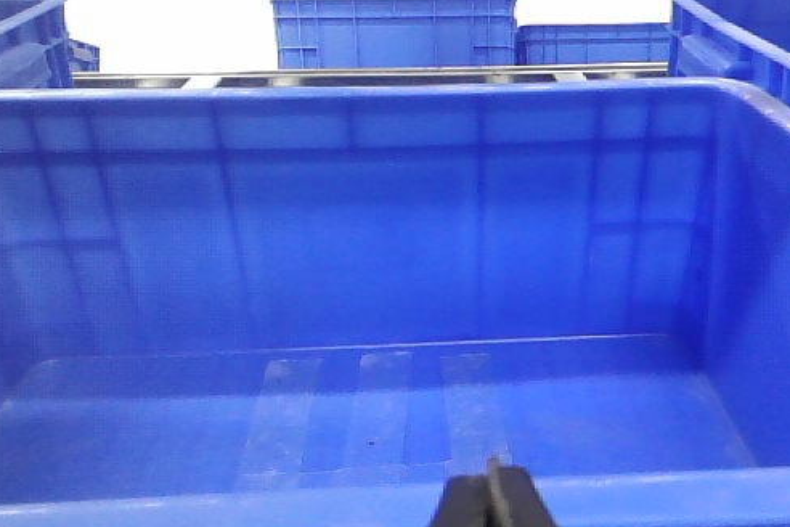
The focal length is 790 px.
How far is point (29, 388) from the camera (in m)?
0.457
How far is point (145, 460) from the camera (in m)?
0.410
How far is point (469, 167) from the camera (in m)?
0.439
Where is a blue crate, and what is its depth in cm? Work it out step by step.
Position in the image: (440, 29)
Edge pixels: (277, 33), (514, 31)
Apparent size = √((514 - 277)² + (33 - 31)²) = 237 px
Real size ≈ 43.7 cm
Distance from the camera = focal length × real size / apparent size = 790 × 43.7 / 237 = 145.7 cm
